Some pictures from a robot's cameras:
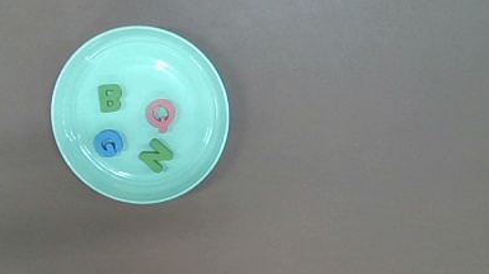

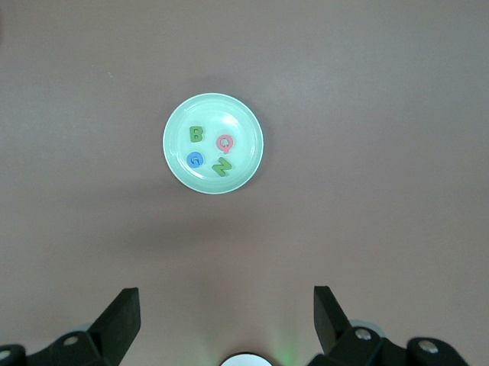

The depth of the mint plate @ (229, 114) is 591 millimeters.
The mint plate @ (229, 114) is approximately 197 millimeters in width.
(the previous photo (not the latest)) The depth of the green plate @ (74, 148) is 565 millimeters.
